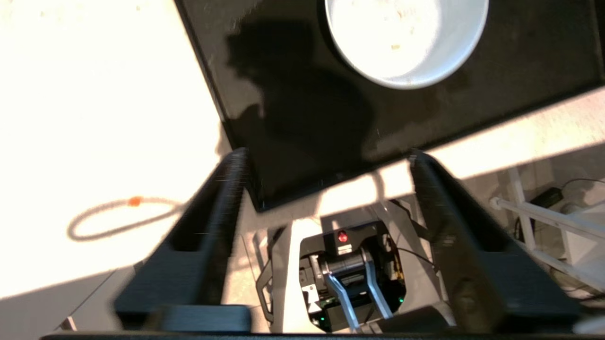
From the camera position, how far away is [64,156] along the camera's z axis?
0.249 meters

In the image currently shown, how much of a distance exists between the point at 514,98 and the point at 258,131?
24.3 centimetres

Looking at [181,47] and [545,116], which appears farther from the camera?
[545,116]

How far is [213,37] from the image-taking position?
24.6cm

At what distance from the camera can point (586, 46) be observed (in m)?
0.286

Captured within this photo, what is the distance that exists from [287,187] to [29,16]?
239 millimetres

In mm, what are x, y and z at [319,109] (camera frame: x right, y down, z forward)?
(15, -57, 267)

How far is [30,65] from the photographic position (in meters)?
0.236

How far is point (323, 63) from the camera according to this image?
0.856 feet

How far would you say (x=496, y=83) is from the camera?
0.930ft

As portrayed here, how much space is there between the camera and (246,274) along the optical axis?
111.5cm

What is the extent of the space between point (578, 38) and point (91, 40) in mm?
430

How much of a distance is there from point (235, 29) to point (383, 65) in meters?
0.128

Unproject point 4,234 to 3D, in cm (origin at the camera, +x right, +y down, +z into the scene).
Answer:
(-24.8, 5.0, 25.3)

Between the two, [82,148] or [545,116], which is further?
[545,116]

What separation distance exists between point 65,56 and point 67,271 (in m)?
0.181

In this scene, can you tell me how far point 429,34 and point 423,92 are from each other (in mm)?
49

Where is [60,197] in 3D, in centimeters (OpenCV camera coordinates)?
(-20.2, 1.9, 25.4)

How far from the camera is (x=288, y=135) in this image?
10.51 inches

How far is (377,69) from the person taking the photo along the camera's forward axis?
0.865 ft
